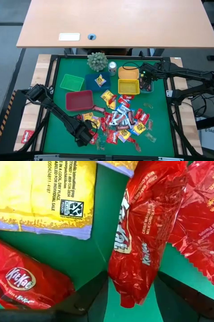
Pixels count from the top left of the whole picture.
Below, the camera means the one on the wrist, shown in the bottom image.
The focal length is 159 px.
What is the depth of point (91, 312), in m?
0.062
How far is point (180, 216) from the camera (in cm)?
8.9
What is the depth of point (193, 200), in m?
0.084
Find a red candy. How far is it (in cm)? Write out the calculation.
Location: (143, 235)
Edge pixels: (118, 221), (167, 238)
Span in the image = √((167 - 118)² + (238 - 221)²) = 52 px
Actual span ≈ 2.8 cm
Distance = focal length × actual span / span in the image = 159 × 2.8 / 52 = 8.6 cm
